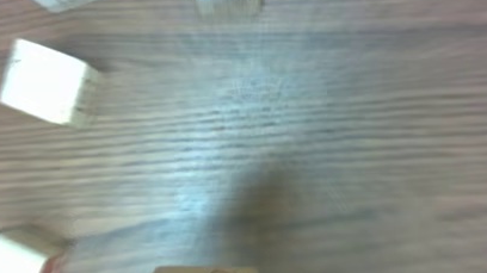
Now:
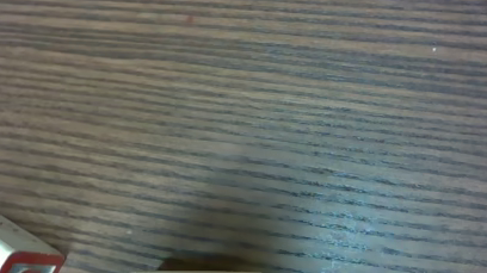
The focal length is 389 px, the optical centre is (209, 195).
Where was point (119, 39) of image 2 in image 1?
out of view
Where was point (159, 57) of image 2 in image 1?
out of view
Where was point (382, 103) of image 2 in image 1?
out of view
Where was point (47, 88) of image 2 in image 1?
out of view
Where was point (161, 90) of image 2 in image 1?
out of view
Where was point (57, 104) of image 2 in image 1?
out of view
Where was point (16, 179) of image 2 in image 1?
out of view
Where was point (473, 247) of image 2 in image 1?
out of view
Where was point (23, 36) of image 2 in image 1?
out of view
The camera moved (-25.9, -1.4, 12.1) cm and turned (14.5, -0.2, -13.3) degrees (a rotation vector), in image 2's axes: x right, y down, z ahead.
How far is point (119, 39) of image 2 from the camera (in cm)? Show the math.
Same point in image 1: out of view, so can't triangulate
Depth by eye ≈ 13.7 cm
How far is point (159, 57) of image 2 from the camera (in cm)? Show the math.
Same point in image 1: out of view, so can't triangulate
Depth by eye ≈ 13.4 cm
